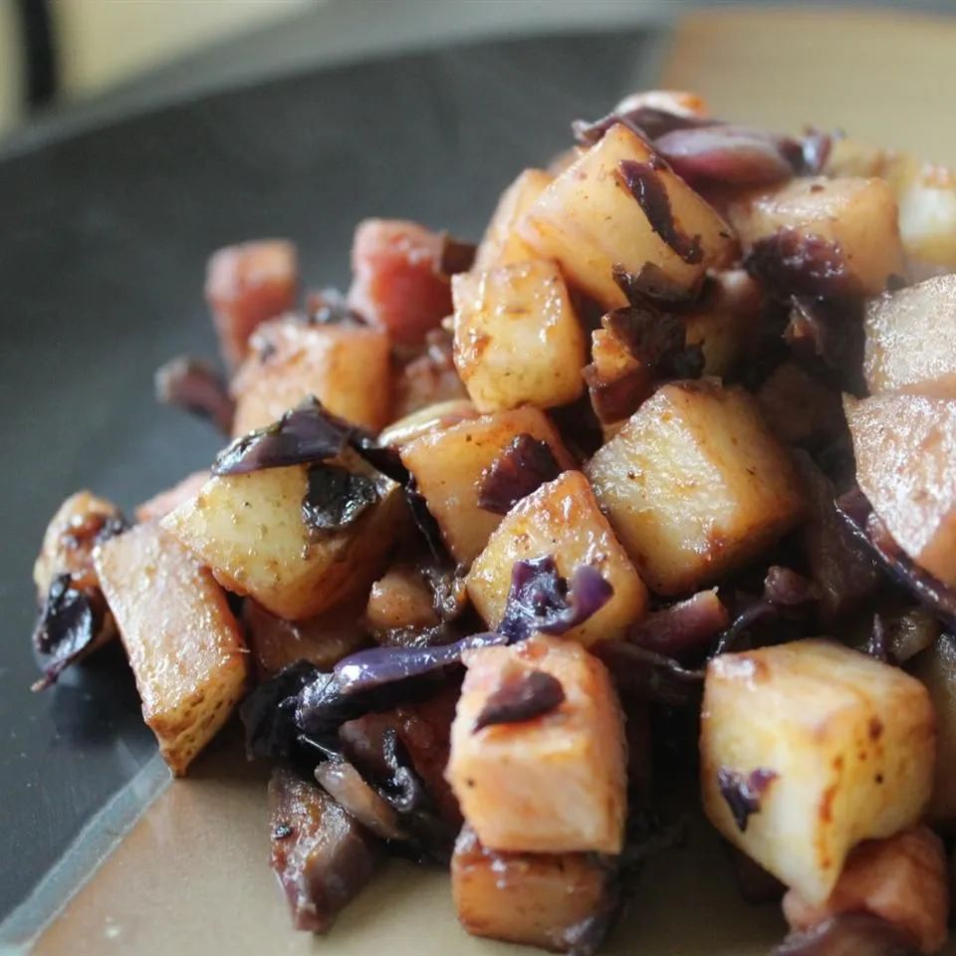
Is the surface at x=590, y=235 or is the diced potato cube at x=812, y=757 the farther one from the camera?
The surface at x=590, y=235

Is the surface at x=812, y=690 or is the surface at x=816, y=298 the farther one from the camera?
The surface at x=816, y=298

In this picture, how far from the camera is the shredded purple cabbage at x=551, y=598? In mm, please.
173 millimetres

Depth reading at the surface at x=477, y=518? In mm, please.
187 millimetres

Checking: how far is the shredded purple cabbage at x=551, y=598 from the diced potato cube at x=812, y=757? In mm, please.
29 millimetres

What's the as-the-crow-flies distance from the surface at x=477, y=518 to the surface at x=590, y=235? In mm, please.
31 millimetres

